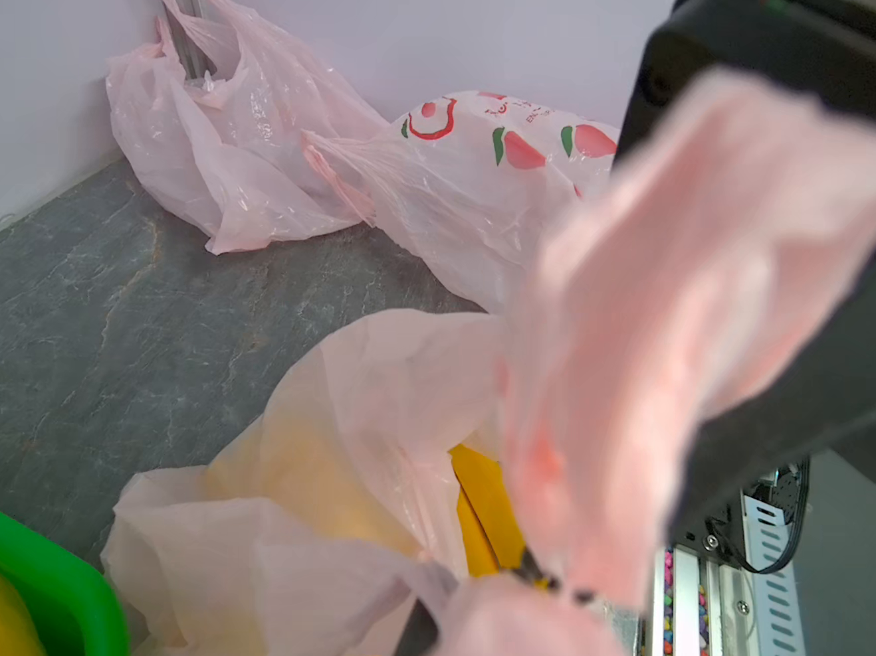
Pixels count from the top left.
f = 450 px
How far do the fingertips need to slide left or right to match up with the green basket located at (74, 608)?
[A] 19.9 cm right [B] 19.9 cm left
[B]
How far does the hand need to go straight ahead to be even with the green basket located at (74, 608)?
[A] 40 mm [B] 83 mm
[B]
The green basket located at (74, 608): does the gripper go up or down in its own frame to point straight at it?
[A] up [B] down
[B]
